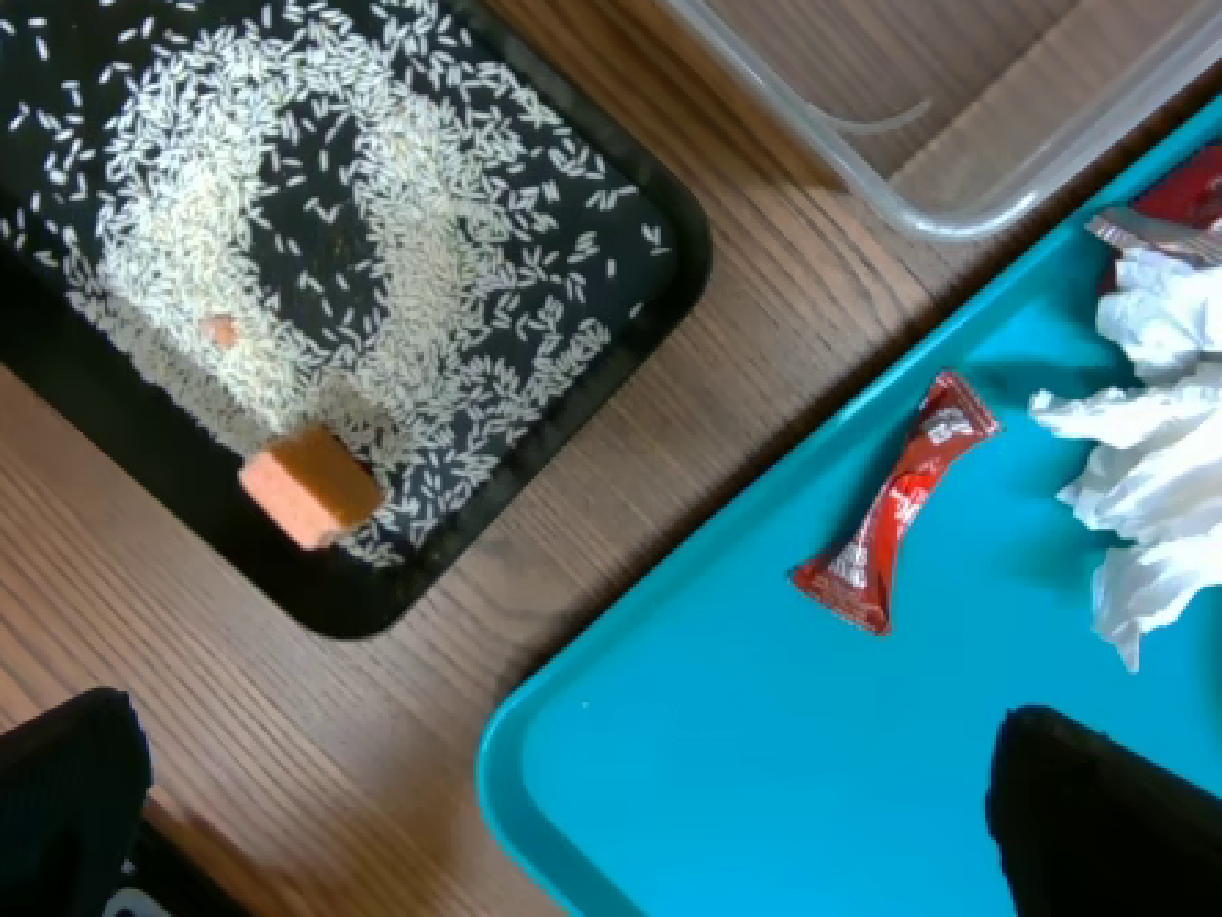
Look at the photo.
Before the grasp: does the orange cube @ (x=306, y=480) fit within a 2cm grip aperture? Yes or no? No
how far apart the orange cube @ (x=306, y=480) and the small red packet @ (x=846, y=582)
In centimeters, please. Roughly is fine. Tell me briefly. Straight line: 18cm.
